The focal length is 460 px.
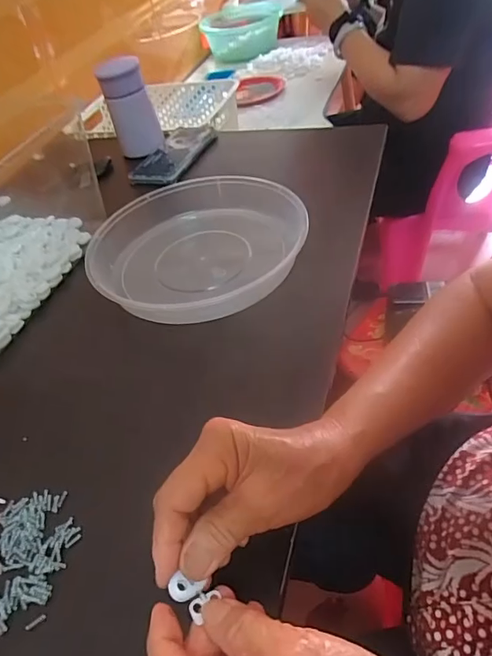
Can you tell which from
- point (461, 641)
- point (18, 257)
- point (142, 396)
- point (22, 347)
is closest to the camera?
point (461, 641)

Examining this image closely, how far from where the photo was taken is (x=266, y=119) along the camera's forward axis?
3.467 feet

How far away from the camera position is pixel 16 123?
803mm

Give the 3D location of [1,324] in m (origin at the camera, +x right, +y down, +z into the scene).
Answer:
(-0.251, -0.003, 0.471)

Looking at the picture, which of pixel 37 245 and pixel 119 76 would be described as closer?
pixel 37 245

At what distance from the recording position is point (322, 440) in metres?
0.25

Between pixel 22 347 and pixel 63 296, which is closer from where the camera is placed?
pixel 22 347

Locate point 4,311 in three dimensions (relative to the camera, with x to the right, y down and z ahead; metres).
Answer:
(-0.257, -0.016, 0.488)

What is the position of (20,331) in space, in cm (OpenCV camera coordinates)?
(-23.8, 0.4, 48.5)

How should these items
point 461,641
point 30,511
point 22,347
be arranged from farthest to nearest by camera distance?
point 22,347, point 30,511, point 461,641

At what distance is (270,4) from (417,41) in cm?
90.0

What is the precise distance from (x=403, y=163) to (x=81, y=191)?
65.4 cm

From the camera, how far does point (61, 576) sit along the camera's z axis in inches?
11.51

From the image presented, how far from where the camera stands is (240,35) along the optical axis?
54.11 inches

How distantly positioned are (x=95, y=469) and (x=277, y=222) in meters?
0.33

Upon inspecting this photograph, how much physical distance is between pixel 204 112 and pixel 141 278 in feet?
2.18

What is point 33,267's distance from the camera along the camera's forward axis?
1.772ft

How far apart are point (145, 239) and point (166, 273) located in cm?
7.4

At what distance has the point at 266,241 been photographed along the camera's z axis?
531 mm

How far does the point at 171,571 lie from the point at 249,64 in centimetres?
143.5

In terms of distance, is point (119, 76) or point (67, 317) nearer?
point (67, 317)

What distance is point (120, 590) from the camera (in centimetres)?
29.6

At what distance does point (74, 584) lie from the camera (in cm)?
29.1
